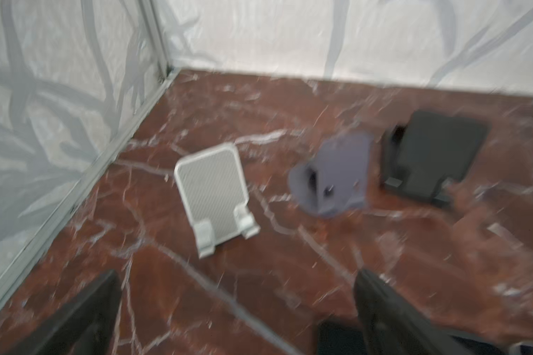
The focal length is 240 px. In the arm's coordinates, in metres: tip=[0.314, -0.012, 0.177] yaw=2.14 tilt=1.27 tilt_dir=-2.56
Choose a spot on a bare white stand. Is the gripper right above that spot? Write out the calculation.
Bare white stand: pixel (212, 192)
Spot straight below the gripper: (242, 351)
Offset right in the picture ≈ -0.027 m
Offset up in the picture ≈ 0.114 m
Picture right, in the arm's axes = (cos(yaw), sin(yaw)) = (cos(2.14), sin(2.14)) = (-0.539, 0.842)
Picture up, in the arm's axes = (-sin(yaw), cos(yaw)) = (-0.842, -0.539)
Move = offset right × picture right + offset up × picture up = -0.027 × (-0.539, 0.842) + 0.114 × (-0.842, -0.539) = (-0.081, -0.084) m
Goal = tip + move = (0.314, -0.012) + (-0.081, -0.084) = (0.233, -0.096) m
Distance to move = √((-0.081)² + (-0.084)²) = 0.117 m
Lined up (within 0.02 m)? 0.117 ≥ 0.02, so no
